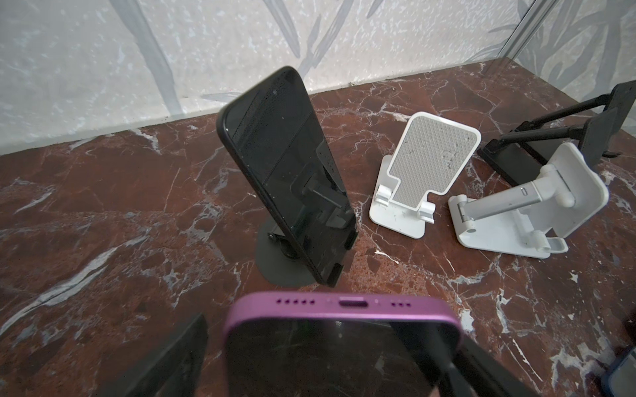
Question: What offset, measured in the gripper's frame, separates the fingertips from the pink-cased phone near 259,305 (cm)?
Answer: 1.5 centimetres left, 3.8 centimetres up and 2.2 centimetres back.

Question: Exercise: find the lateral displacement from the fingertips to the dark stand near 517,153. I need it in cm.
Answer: 32.1 centimetres right.

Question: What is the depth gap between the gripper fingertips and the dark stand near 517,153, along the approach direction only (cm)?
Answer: About 28.3 centimetres.

